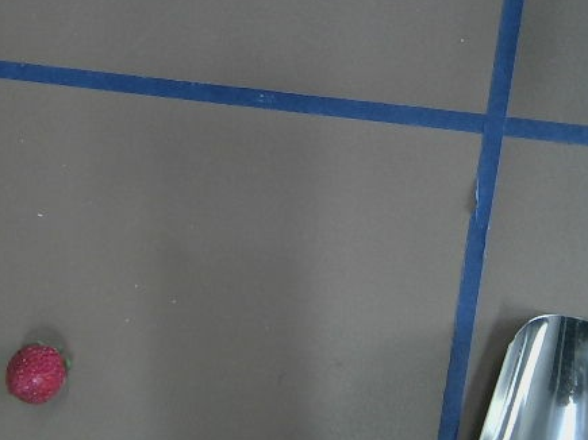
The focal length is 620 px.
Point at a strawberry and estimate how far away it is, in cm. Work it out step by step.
Position in the image: (37, 370)
Endpoints: (11, 360), (61, 385)
Size in pixels = sqrt((61 - 11)^2 + (385 - 360)^2) = 56 px
True size ≈ 3.0 cm
Distance = focal length * true size / size in pixels = 620 * 3.0 / 56 = 33.2 cm
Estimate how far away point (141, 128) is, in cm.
34.5
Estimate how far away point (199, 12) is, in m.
0.337
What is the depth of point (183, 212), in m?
0.345
